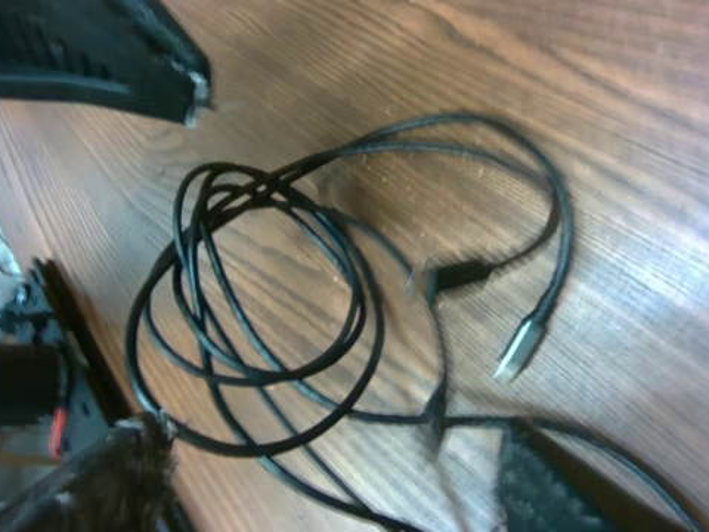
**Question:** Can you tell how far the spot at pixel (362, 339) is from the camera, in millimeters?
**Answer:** 269 mm

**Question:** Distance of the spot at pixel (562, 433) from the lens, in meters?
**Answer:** 0.207 m

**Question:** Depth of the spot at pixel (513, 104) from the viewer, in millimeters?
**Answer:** 236 mm

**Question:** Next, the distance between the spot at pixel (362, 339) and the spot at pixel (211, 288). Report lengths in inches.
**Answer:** 5.3 in

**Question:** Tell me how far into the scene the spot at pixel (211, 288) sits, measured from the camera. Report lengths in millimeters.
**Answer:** 347 mm

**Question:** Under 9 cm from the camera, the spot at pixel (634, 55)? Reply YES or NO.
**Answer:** NO

